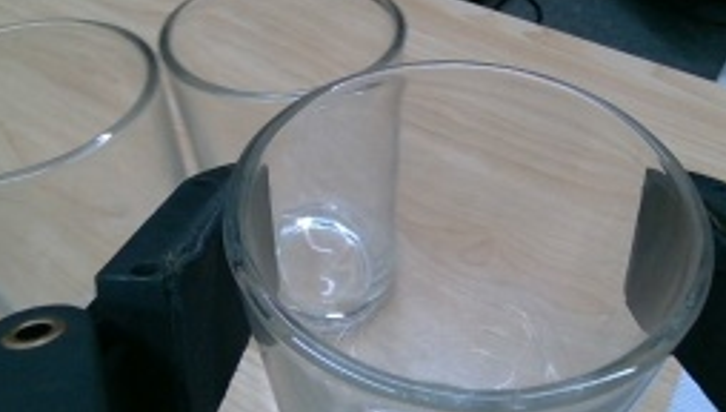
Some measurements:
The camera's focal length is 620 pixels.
| the spot at column 715, row 35 distance from lens | 150.3 centimeters |
| depth to the spot at column 30, row 319 | 7.0 centimeters |
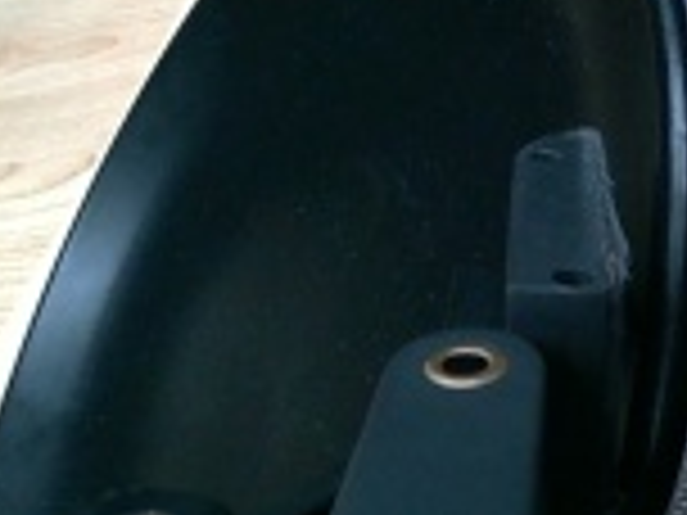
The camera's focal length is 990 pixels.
| the spot at column 205, row 169 distance from lens | 21.9 centimeters |
| depth to the spot at column 472, row 422 | 6.6 centimeters |
